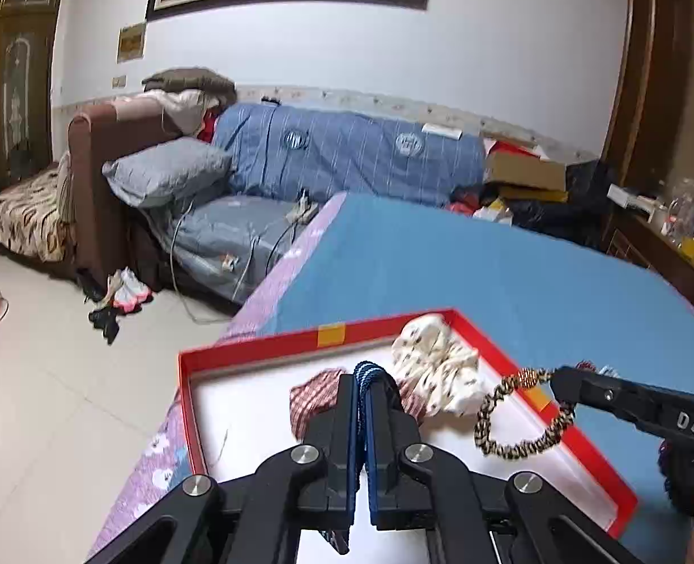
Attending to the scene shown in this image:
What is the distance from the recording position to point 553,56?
1375mm

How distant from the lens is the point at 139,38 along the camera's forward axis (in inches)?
70.66

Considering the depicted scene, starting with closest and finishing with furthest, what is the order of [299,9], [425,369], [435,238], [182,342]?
[425,369]
[435,238]
[182,342]
[299,9]

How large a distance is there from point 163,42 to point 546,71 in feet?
8.15

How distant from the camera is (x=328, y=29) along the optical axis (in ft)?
5.28

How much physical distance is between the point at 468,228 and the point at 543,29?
1669mm

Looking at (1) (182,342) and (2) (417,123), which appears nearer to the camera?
(1) (182,342)

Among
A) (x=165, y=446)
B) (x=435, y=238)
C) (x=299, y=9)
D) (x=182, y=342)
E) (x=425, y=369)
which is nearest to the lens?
(x=165, y=446)

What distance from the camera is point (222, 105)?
181.6cm

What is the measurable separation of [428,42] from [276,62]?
0.89 m

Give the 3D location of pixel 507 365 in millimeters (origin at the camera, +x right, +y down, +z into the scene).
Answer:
(143, 74, 282)

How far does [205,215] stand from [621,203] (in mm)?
1771

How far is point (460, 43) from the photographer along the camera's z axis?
4.907 feet

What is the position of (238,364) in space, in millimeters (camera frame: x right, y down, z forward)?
(-86, 65, 263)

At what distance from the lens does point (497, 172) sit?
1307mm

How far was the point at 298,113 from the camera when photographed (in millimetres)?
1727

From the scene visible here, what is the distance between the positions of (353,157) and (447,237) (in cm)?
117.8

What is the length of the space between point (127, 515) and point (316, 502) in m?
0.18

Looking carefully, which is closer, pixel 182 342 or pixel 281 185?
pixel 182 342

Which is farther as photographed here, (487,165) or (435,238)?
(487,165)

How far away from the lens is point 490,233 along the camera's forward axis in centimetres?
64.6

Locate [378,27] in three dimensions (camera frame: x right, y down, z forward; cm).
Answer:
(15.7, -141.0, 155.3)

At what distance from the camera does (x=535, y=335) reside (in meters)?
0.38
